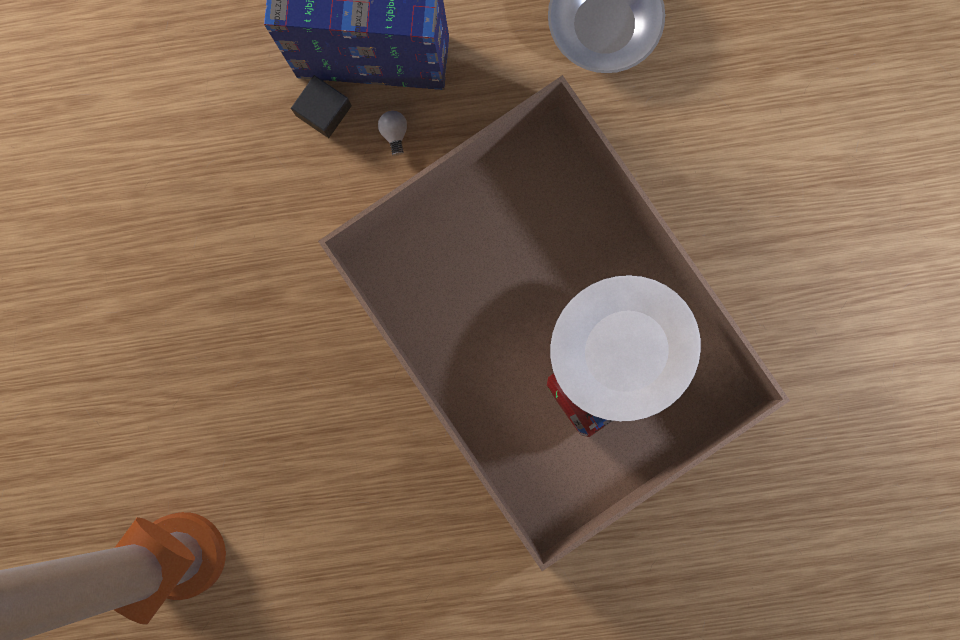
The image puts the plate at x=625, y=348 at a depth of 5.1 feet.
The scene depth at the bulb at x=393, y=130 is 5.4 feet.
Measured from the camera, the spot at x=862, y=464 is 5.3 feet away.
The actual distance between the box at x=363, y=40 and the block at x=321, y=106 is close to 0.5 feet.
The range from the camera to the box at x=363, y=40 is 4.8 feet.
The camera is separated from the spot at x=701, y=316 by 5.4 feet.
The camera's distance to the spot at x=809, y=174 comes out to 5.4 feet.
